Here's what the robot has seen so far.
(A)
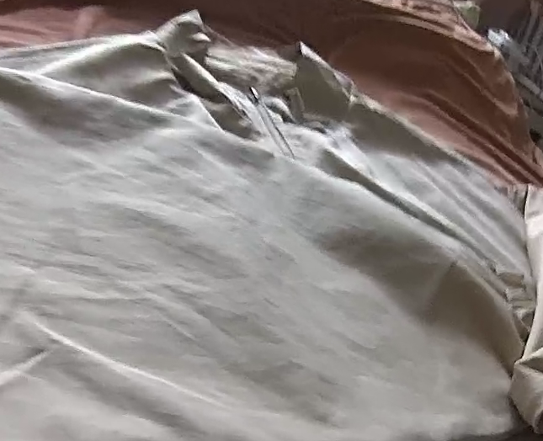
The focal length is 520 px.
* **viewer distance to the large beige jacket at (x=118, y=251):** 24 cm
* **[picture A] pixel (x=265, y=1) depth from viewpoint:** 61 cm
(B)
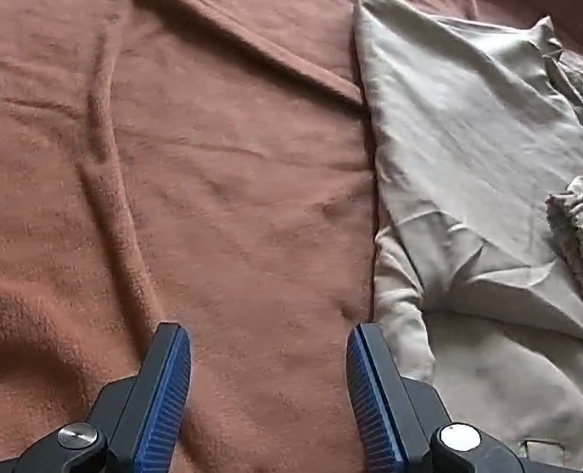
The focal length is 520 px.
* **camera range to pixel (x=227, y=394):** 19 cm
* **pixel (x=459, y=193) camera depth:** 30 cm
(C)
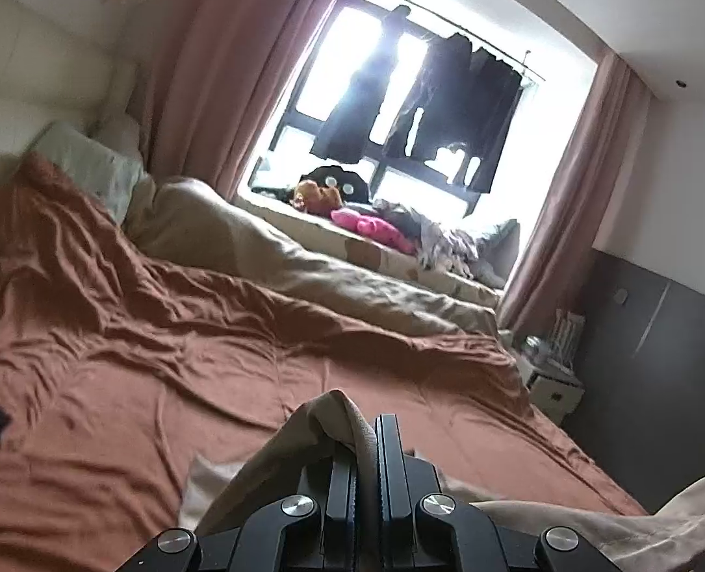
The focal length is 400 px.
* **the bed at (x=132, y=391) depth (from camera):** 58 cm
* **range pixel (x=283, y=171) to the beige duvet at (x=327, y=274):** 123 cm
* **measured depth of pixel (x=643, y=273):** 173 cm
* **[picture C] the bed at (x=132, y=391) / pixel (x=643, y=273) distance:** 226 cm
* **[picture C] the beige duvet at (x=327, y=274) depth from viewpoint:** 135 cm
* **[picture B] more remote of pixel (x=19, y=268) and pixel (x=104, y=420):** pixel (x=19, y=268)
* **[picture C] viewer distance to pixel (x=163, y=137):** 145 cm
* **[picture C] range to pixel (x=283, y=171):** 234 cm
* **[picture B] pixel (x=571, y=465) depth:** 21 cm
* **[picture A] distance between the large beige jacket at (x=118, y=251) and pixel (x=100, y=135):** 10 cm
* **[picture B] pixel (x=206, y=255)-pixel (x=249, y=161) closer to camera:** pixel (x=206, y=255)
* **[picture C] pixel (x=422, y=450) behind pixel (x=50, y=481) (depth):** 43 cm
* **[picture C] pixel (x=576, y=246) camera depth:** 199 cm
